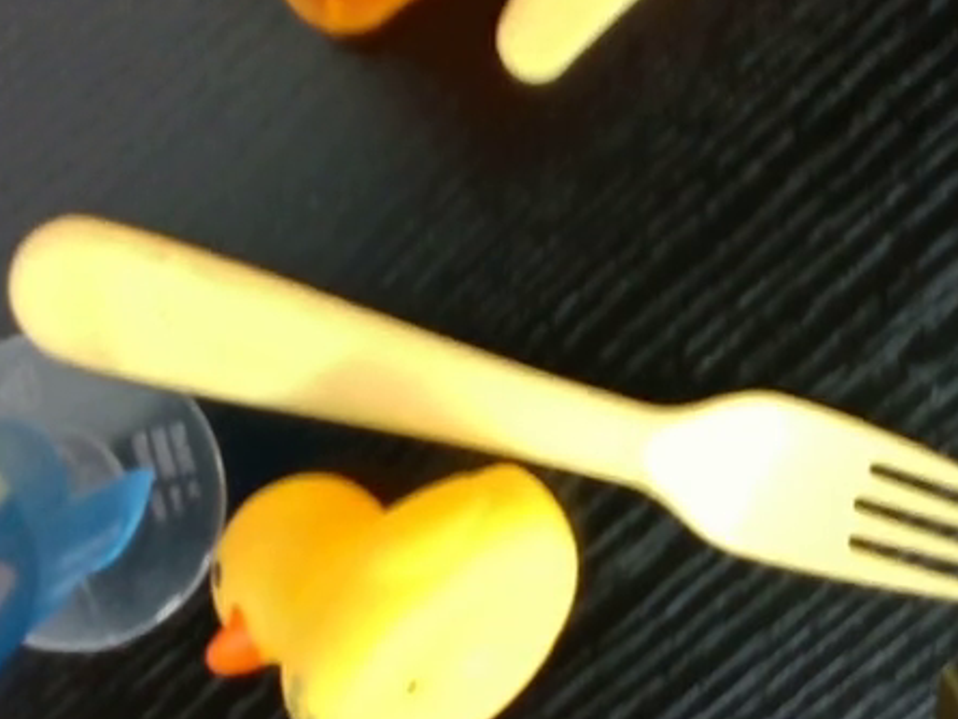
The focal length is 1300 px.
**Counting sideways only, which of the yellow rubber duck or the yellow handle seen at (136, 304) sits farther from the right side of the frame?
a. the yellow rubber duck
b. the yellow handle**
b

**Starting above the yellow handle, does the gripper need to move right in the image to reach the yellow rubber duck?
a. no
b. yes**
b

